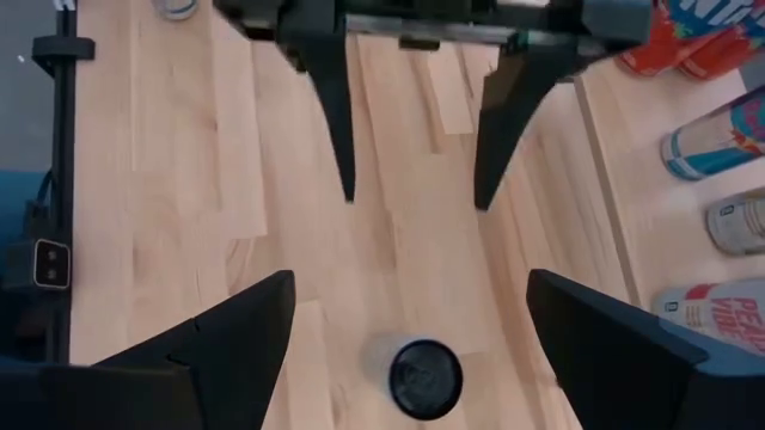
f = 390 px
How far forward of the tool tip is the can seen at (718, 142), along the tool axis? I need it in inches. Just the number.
8.9
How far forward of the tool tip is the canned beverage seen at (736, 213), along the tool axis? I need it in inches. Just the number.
8.6
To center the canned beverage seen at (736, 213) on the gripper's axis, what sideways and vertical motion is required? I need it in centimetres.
30.1 right, 5.8 down
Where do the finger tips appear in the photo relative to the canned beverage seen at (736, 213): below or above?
below
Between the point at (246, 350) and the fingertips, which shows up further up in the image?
the fingertips
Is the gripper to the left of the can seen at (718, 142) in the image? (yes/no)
yes
